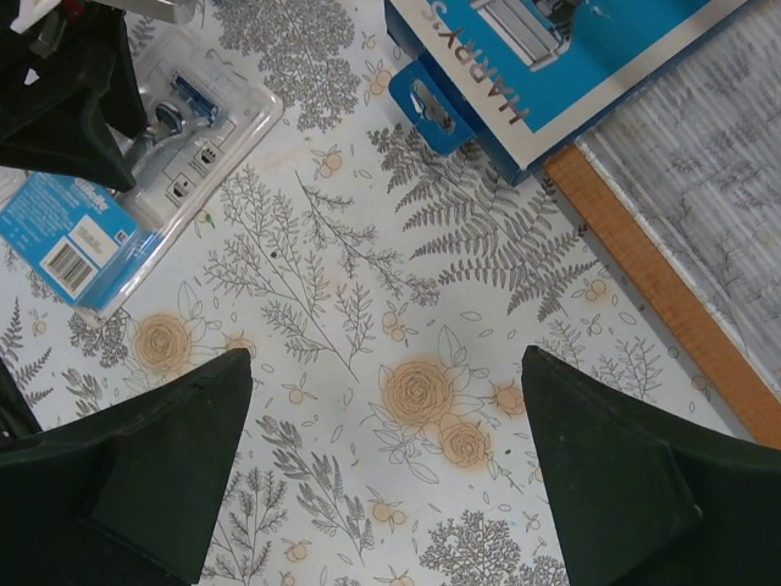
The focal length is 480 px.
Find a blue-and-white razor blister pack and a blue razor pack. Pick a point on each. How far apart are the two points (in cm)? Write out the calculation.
Blue-and-white razor blister pack: pixel (90, 238), depth ~ 29.8 cm
Blue razor pack: pixel (516, 76), depth ~ 22.8 cm
Gap in the image plane ~ 25.8 cm
Depth gap = 29.8 - 22.8 = 7.0 cm
Straight-line distance = sqrt(gap in the image plane**2 + depth gap**2) = sqrt(25.8**2 + 7.0**2) = 26.7 cm
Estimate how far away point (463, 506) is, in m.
0.289
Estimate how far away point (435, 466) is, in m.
0.292
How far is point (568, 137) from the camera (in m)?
0.229
